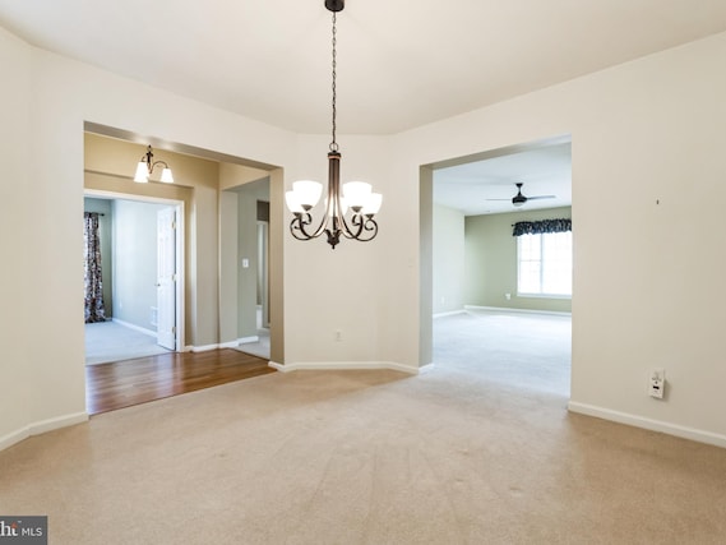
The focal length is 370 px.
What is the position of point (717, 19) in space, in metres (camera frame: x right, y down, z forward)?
(2.15, -1.53, 2.22)

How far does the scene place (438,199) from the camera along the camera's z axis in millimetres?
8301

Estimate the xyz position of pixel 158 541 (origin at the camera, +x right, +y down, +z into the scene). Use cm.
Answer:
(-85, 112, 155)

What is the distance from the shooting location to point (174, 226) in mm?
5212

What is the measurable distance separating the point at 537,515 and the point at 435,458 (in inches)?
24.9

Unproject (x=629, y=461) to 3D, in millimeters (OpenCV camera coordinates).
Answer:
(1574, 1114, 2173)

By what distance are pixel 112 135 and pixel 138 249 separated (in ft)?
14.5

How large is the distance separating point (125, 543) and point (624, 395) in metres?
3.15

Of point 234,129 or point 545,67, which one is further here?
point 234,129

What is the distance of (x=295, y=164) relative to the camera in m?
4.18

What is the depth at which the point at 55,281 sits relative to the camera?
105 inches

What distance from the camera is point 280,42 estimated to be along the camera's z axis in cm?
247

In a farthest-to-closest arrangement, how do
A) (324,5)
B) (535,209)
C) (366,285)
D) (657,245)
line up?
(535,209) > (366,285) > (657,245) > (324,5)

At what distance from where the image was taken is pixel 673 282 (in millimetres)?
2539

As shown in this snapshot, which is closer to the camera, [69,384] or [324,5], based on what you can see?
[324,5]

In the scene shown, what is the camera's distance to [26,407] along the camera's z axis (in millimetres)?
2520

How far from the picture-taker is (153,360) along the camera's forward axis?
4.64 metres

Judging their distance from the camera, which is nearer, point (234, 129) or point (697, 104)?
point (697, 104)

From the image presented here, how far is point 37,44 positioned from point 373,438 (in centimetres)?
347

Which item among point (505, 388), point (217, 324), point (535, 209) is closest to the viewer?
point (505, 388)

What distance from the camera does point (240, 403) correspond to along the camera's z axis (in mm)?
3134

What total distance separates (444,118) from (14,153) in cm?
343

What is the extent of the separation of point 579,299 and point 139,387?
13.2ft
